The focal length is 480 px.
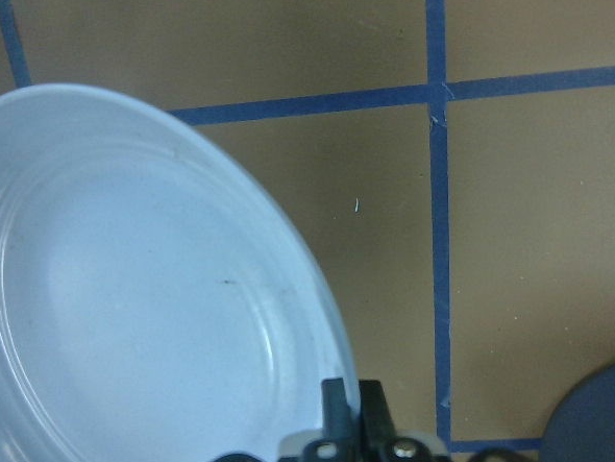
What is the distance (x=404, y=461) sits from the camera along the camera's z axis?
0.355 feet

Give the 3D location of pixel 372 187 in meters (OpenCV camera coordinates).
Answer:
(0.039, -0.026, 0.286)

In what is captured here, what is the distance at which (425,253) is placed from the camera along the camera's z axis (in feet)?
0.969

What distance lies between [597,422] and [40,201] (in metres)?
0.343

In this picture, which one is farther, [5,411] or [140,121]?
[5,411]

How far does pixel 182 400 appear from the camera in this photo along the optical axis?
184mm

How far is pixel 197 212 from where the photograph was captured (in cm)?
15.7

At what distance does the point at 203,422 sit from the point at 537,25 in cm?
25.1

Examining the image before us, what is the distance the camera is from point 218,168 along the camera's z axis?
143mm

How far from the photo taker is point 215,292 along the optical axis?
0.166m

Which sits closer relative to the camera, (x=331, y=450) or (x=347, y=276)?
(x=331, y=450)

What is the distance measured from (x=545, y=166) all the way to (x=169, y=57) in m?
0.222

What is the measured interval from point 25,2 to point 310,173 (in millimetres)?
186

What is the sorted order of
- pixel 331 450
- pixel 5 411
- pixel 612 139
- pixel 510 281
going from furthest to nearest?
pixel 510 281, pixel 612 139, pixel 5 411, pixel 331 450

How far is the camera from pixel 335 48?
0.266m

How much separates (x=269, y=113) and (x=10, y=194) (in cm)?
14.5

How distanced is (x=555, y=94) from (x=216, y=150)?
209mm

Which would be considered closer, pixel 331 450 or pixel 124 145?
pixel 331 450

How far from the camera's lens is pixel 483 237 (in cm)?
28.9

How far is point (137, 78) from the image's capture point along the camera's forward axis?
28.1 cm

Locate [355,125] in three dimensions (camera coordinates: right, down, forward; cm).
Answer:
(2.8, -6.0, 27.7)

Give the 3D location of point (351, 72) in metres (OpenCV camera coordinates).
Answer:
(0.025, -0.088, 0.269)

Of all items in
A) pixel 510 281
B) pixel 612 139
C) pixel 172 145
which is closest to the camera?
pixel 172 145
